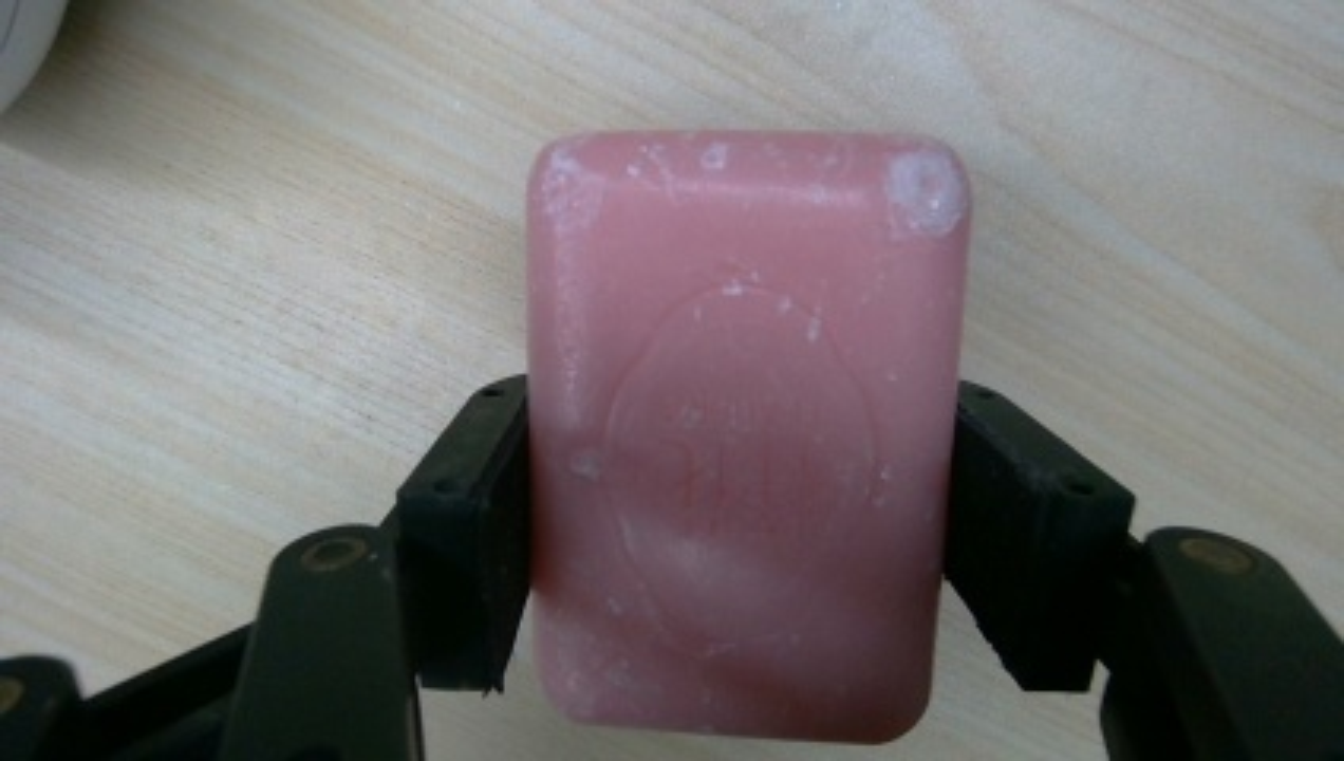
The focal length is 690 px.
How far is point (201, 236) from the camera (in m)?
0.136
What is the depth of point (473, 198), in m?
0.131
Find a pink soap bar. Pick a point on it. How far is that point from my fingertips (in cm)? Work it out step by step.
Where the fingertips would meet: at (725, 420), depth ≈ 11.2 cm
Pink soap bar: at (749, 255), depth ≈ 7.5 cm
Forward = object depth − fingertip depth = 7.5 − 11.2 = -3.7 cm
Right of the fingertips ≈ 0.0 cm
Down from the fingertips ≈ -2.0 cm
Total distance = √(forward² + right² + down²) = √((-3.7)² + 0.0² + (-2.0)²) = 4.2 cm
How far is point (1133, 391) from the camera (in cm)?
12.9
